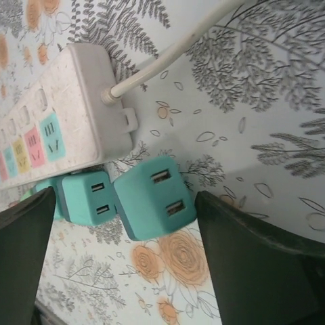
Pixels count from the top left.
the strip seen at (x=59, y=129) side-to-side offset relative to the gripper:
left by 5.0 cm
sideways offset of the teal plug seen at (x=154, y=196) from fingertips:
right by 1.5 cm
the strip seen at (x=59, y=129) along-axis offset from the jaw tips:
6.4 cm
